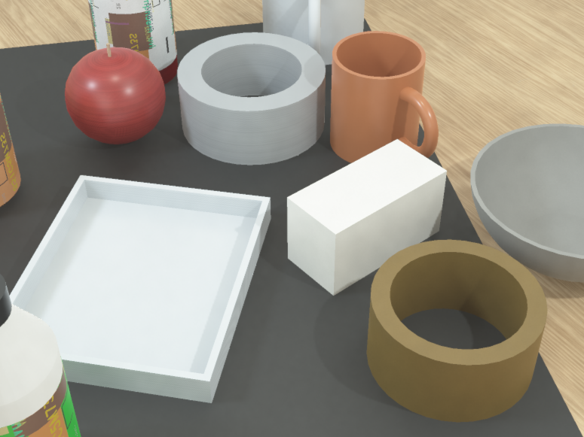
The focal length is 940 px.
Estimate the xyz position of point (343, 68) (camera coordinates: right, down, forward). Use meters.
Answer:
(0.036, -0.105, 0.654)

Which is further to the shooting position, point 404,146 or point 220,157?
point 220,157

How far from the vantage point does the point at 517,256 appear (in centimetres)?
57.7

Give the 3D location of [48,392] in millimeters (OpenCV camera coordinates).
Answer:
(-110, 79, 424)

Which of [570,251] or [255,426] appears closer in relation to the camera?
[255,426]

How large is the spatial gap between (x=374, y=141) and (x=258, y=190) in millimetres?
91

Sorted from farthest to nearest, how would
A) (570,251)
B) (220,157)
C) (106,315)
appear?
1. (220,157)
2. (570,251)
3. (106,315)

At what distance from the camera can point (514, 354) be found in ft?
1.613

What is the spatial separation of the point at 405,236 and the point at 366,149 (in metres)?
0.096

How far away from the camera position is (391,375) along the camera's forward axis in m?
0.520

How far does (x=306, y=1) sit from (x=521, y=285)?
337mm

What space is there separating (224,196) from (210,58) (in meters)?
0.139

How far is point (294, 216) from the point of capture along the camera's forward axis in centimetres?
58.9

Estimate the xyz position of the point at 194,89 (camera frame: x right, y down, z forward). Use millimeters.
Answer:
(-72, -94, 686)

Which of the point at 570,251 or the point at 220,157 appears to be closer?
the point at 570,251

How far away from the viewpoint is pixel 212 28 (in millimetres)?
850

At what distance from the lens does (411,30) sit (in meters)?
0.847

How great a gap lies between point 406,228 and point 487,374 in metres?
0.141

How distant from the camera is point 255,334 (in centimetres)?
56.8

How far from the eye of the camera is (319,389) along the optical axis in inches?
21.09

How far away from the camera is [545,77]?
2.579ft

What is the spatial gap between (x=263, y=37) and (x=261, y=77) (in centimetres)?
3.3

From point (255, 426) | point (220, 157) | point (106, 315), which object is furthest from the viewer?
point (220, 157)
